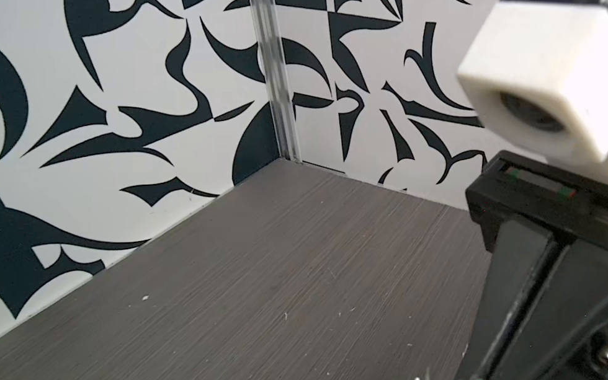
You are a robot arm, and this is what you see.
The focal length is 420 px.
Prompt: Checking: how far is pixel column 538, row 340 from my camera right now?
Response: 11.1 centimetres.

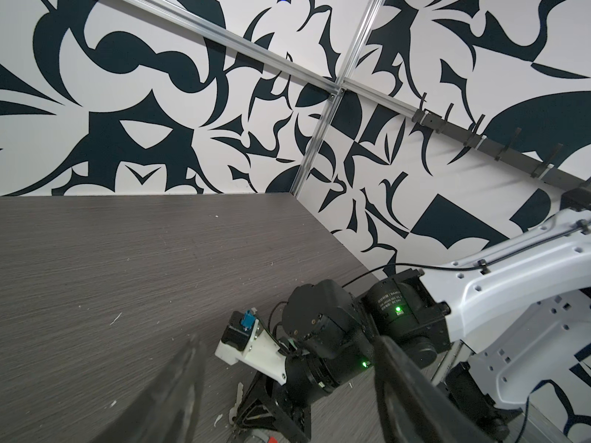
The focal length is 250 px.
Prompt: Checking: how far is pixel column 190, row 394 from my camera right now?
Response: 8.4 centimetres.

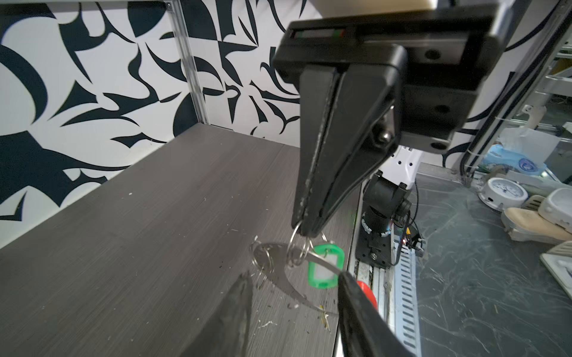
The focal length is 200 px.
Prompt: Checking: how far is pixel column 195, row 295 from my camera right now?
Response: 37.1 centimetres.

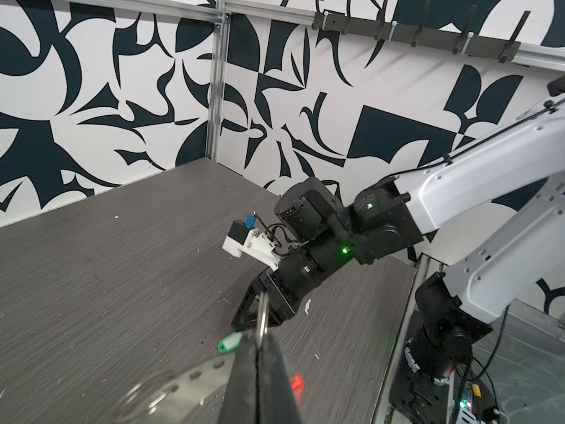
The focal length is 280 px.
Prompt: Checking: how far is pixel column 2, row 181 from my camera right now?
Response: 51.5 centimetres.

